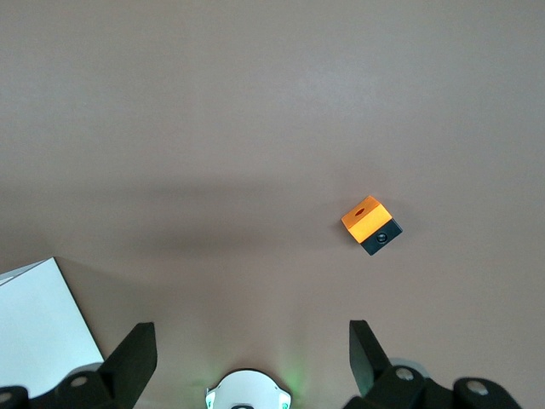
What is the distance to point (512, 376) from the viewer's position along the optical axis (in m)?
0.708

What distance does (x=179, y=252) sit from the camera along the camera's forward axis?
0.661 meters

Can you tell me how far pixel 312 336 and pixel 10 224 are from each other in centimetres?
65.7

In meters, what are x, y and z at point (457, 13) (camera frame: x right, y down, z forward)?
(0.305, -0.321, 0.544)

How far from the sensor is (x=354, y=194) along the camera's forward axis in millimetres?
623

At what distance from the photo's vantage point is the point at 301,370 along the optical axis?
72.1 centimetres

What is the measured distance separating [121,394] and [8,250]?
73.7 cm

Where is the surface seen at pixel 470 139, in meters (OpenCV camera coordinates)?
(0.355, -0.121, 0.593)

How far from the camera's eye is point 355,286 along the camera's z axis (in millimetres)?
668

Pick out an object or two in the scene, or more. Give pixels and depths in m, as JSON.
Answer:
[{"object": "orange cube", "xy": [371, 225], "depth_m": 0.561}]

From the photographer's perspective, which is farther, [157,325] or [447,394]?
[157,325]

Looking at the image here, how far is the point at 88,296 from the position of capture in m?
0.689

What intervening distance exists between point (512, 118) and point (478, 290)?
336 millimetres

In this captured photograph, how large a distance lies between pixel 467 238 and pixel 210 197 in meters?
0.503

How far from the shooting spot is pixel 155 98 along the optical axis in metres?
0.591

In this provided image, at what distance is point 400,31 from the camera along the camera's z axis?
0.554m

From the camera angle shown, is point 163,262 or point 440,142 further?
point 163,262

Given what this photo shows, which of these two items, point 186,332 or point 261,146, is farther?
point 186,332
